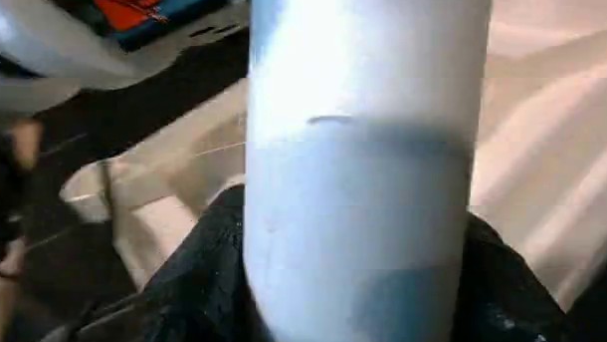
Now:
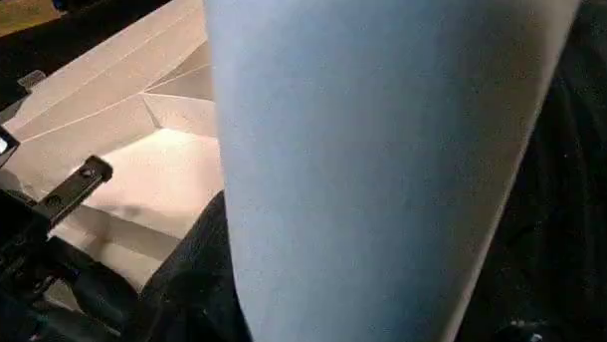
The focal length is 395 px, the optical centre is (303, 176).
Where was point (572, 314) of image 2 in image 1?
out of view
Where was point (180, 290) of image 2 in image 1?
on the gripper
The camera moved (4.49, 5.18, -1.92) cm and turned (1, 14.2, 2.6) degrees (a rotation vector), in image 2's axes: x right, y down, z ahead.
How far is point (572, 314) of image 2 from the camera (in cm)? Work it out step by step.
In image 1: out of view, so can't triangulate
Depth by eye ≈ 17.7 cm
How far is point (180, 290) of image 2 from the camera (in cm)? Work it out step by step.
In image 1: it moves with the camera, so can't triangulate
Depth by eye ≈ 6.5 cm
